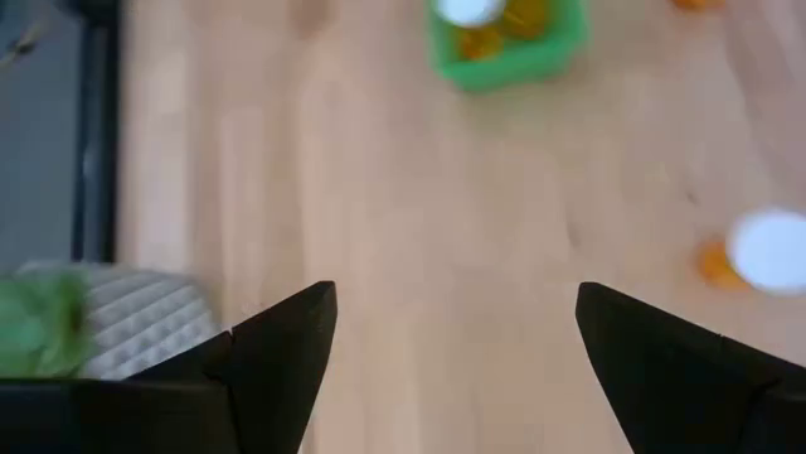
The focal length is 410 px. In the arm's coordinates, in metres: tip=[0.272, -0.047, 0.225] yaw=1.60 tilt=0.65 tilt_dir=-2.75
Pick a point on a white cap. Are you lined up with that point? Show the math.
White cap: pixel (768, 235)
Where the gripper would land if it went straight down: (496, 325)
Gap right in the image ≈ 0.161 m
Gap up in the image ≈ 0.047 m
Image right, in the arm's axes = (cos(yaw), sin(yaw)) = (cos(1.60), sin(1.60)) = (-0.029, 1.000)
Image up, in the arm's axes = (-sin(yaw), cos(yaw)) = (-1.000, -0.029)
Move = gap right * image right + gap up * image up = 0.161 * (-0.029, 1.000) + 0.047 * (-1.000, -0.029) = (-0.052, 0.160) m
Goal = tip + move = (0.272, -0.047) + (-0.052, 0.160) = (0.220, 0.113) m
Distance to move = sqrt((-0.052)^2 + 0.160^2) = 0.168 m
Lined up (within 0.02 m)? 0.168 >= 0.02, so no
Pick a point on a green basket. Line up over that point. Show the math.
Green basket: pixel (530, 61)
Where the gripper would land if it went straight down: (496, 325)
Gap right in the image ≈ 0.041 m
Gap up in the image ≈ 0.197 m
Image right, in the arm's axes = (cos(yaw), sin(yaw)) = (cos(1.60), sin(1.60)) = (-0.029, 1.000)
Image up, in the arm's axes = (-sin(yaw), cos(yaw)) = (-1.000, -0.029)
Move = gap right * image right + gap up * image up = 0.041 * (-0.029, 1.000) + 0.197 * (-1.000, -0.029) = (-0.198, 0.035) m
Goal = tip + move = (0.272, -0.047) + (-0.198, 0.035) = (0.074, -0.012) m
Distance to move = sqrt((-0.198)^2 + 0.035^2) = 0.201 m
Lined up to begin with (within 0.02 m)? 0.201 >= 0.02, so no
